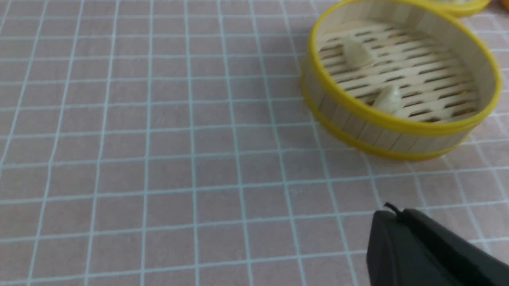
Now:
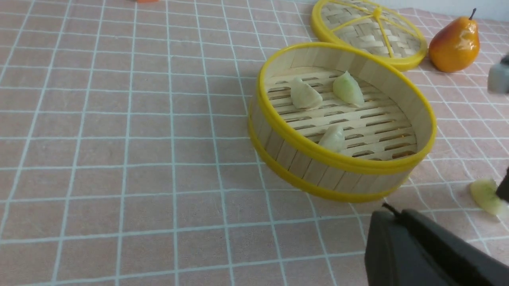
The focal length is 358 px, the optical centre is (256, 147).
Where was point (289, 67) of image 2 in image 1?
[343, 22]
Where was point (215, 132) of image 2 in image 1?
[270, 94]
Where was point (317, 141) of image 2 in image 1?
[372, 101]
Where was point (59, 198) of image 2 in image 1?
[139, 157]
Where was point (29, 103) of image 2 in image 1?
[101, 71]
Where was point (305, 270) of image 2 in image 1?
[360, 223]
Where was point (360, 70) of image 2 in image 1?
[418, 21]
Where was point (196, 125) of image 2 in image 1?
[252, 87]
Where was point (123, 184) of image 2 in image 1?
[191, 145]
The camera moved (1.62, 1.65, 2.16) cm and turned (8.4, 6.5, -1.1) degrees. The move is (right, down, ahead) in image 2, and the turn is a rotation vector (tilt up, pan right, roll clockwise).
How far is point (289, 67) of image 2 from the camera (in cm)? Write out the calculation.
In image 1: (343, 22)
Lens distortion: small
Corrected for the turn = (343, 22) rotated by (-8.4, -6.5, 1.1) degrees = (300, 82)
Shift in y = 82 - 67 = 15 px
Pixels from centre = 82 - 147 = -65 px
Depth = (focal length * move down - pixels from centre * move ahead) / shift = (358 * 1.65 - (-65) * 2.16) / 15 = (590.7 - (-140.4)) / 15 = 731.1 / 15 = 48.7 cm
